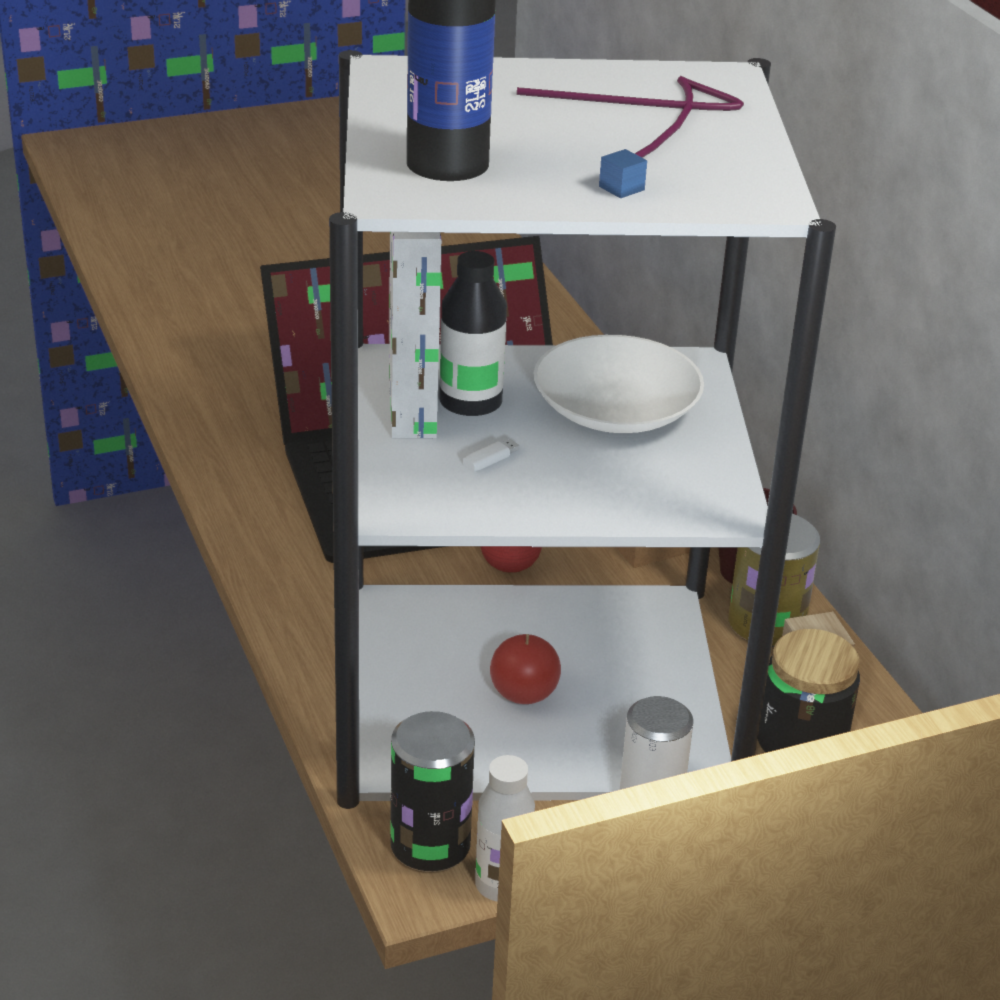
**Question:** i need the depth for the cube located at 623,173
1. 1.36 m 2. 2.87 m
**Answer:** 1

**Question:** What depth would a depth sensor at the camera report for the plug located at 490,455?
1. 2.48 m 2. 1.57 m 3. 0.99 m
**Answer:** 2

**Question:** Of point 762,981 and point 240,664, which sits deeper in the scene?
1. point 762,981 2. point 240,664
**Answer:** 2

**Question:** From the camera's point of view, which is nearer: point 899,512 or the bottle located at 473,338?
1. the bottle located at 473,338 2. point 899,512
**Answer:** 1

